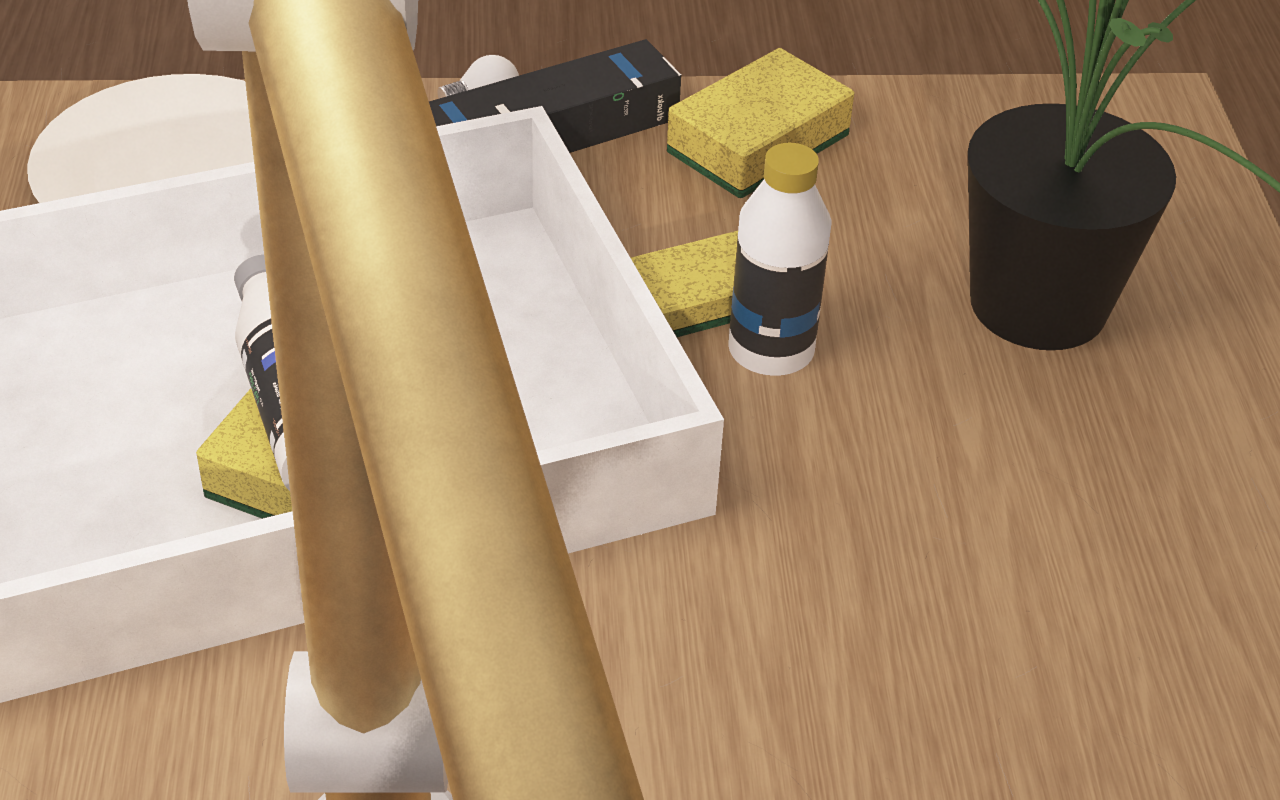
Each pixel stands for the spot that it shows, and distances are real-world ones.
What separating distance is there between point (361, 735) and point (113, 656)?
0.241 meters

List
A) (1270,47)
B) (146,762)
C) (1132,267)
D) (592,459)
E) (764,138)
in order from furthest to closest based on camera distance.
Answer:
(1270,47), (764,138), (1132,267), (592,459), (146,762)

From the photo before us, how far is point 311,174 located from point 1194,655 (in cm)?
64.0

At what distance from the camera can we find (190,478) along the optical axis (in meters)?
1.078

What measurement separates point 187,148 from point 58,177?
8.8 cm

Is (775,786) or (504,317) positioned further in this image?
(504,317)

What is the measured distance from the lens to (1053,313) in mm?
1155

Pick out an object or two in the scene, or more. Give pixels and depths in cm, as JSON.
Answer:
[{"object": "sponge", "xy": [757, 119], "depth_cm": 128.3}]

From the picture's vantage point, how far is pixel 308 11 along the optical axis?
1.840 feet

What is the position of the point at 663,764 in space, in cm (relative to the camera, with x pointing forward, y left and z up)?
(95.3, -1.2, -18.1)

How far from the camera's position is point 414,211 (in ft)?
1.741

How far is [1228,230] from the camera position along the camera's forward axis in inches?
50.18

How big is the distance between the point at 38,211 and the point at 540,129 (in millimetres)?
306

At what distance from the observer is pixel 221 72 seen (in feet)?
8.035

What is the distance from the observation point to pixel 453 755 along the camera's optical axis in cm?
47.2

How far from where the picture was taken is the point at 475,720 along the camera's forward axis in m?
0.468

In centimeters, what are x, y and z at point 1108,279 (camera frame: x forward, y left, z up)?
(113.7, -27.7, 7.1)

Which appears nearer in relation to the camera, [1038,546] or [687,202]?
[1038,546]
